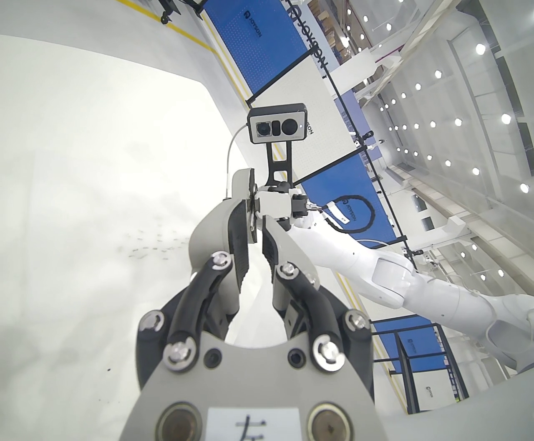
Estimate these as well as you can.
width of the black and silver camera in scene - 4.0 centimetres
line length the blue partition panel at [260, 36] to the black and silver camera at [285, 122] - 313.4 centimetres
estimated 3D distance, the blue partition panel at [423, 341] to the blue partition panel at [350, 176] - 260.9 centimetres
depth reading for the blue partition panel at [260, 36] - 242.6 centimetres
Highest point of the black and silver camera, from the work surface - 26.7 centimetres
